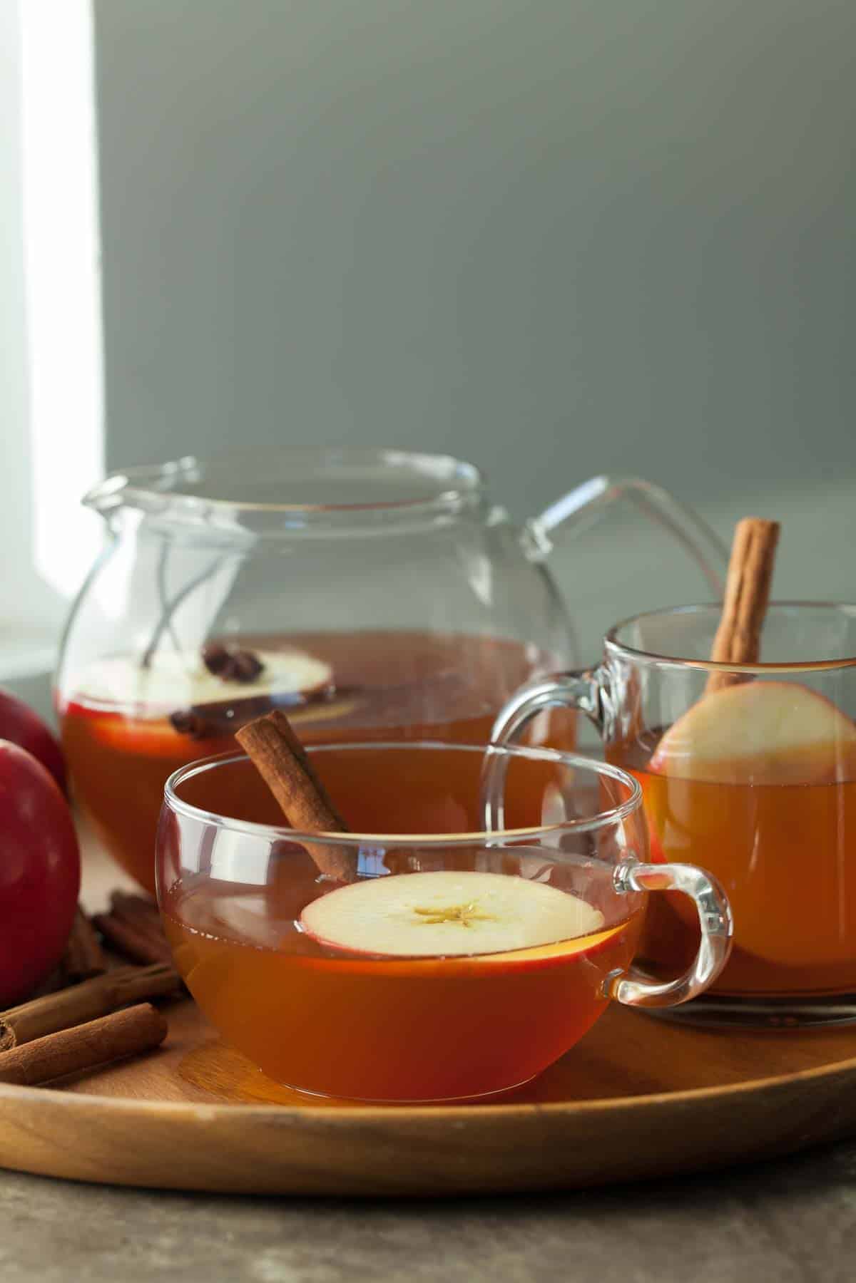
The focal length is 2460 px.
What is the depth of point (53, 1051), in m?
0.572
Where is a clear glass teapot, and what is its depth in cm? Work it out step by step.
Pixel: (308, 612)
Edge pixels: (57, 679), (698, 519)
Apparent span = √((698 − 57)² + (679 − 519)²) = 661 px
Physical span ≈ 18.5 cm
Distance = focal length × physical span ÷ apparent span = 2460 × 18.5 ÷ 661 = 68.9 cm
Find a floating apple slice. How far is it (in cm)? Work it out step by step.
Pixel: (446, 915)
Edge pixels: (300, 917), (600, 915)
Apparent span = √((600 − 300)² + (917 − 915)²) = 300 px
Physical span ≈ 6.6 cm
Distance = focal length × physical span ÷ apparent span = 2460 × 6.6 ÷ 300 = 54.1 cm
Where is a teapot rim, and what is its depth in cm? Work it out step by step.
Pixel: (298, 465)
Edge pixels: (83, 500), (483, 480)
Apparent span = √((483 − 83)² + (500 − 480)²) = 400 px
Physical span ≈ 12.4 cm
Distance = focal length × physical span ÷ apparent span = 2460 × 12.4 ÷ 400 = 76.3 cm
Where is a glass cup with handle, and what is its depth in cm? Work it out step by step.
Pixel: (419, 915)
Edge pixels: (165, 919), (727, 915)
Apparent span = √((727 − 165)² + (919 − 915)²) = 562 px
Physical span ≈ 12.5 cm
Distance = focal length × physical span ÷ apparent span = 2460 × 12.5 ÷ 562 = 54.7 cm
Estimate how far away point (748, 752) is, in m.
0.581
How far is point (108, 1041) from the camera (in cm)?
58.2
